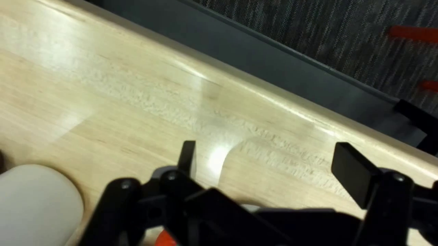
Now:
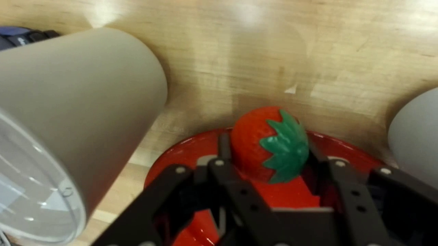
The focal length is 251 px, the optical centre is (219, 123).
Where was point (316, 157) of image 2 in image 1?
on the gripper
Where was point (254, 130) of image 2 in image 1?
out of view
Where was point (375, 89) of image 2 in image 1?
out of view
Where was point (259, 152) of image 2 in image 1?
out of view
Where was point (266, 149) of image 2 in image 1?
out of view
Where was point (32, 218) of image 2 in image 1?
out of view
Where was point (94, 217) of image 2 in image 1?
out of view
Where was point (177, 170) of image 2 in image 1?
on the gripper
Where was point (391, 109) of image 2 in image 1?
out of view
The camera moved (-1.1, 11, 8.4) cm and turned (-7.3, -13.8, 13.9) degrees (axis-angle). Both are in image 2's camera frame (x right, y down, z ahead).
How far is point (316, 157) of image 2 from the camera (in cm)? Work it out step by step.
Match in image 1: it moves with the camera, so can't triangulate
Depth ≈ 13.6 cm
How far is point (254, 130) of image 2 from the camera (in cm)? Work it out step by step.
Match in image 1: out of view, so can't triangulate
Depth ≈ 13.3 cm
